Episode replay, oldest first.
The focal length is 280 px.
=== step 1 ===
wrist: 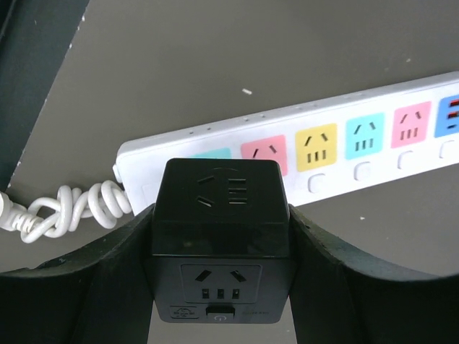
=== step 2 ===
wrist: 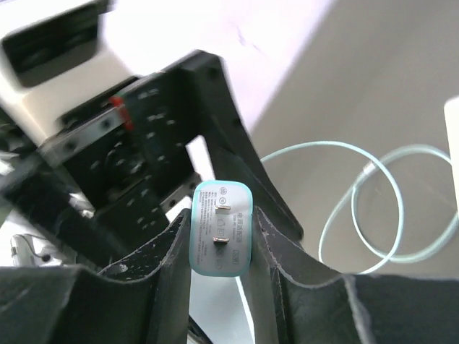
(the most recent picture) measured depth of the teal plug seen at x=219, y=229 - 10.9cm
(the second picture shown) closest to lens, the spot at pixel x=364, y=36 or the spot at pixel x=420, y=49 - The spot at pixel x=420, y=49
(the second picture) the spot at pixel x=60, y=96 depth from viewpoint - 14.2cm
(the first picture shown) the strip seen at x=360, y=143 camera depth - 22.4cm
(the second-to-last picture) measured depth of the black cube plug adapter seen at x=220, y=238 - 11.1cm
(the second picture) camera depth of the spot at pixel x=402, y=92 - 39.9cm
